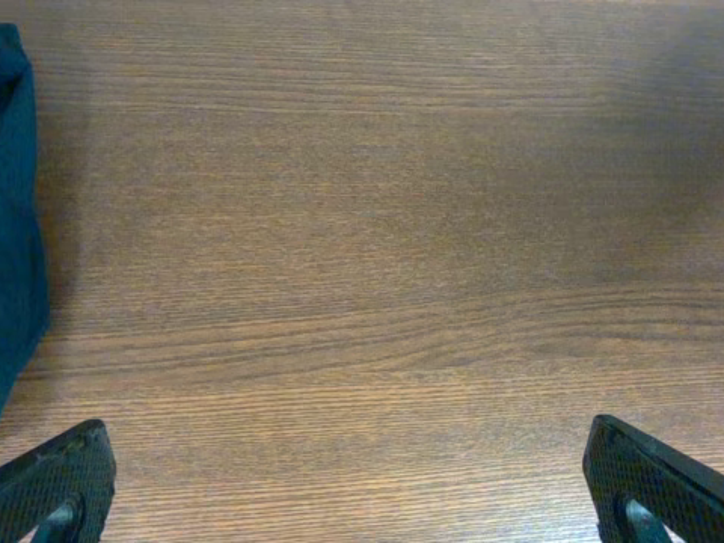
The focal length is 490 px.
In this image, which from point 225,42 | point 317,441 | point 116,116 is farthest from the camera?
point 225,42

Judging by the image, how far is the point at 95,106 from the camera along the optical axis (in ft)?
1.002

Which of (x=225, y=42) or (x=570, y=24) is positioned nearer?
(x=225, y=42)

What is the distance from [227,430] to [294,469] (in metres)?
0.041

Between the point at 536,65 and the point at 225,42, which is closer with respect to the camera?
the point at 225,42

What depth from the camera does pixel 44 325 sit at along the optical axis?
0.806 feet

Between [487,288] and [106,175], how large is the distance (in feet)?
0.787

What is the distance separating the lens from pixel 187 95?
1.036 feet

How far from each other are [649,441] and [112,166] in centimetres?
30.5

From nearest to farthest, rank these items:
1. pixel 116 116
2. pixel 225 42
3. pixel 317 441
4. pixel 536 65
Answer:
pixel 317 441 < pixel 116 116 < pixel 225 42 < pixel 536 65

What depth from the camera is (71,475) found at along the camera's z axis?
0.081m

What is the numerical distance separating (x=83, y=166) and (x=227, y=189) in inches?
3.43

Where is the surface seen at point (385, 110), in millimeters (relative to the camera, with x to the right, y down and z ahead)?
(16, -108, 331)

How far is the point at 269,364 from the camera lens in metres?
0.266

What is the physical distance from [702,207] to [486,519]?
10.06 inches

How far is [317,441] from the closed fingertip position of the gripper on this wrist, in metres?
0.172

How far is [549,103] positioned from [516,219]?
100 millimetres

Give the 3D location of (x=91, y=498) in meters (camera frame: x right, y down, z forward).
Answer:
(-0.049, 0.041, 0.087)

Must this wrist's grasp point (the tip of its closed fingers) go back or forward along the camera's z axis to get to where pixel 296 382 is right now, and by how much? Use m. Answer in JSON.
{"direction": "forward", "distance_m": 0.170}

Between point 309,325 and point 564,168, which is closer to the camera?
point 309,325

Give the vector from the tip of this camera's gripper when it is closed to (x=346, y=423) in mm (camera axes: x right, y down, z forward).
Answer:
(-6, 47, 166)

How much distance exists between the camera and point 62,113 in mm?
301

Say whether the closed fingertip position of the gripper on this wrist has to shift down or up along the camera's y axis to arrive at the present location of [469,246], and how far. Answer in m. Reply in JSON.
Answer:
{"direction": "up", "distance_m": 0.049}

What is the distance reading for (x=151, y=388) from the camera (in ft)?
0.835

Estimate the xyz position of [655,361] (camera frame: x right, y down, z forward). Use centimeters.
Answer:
(17.6, 5.4, 29.5)

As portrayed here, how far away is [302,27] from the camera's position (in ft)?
1.132

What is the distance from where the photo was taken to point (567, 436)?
274mm
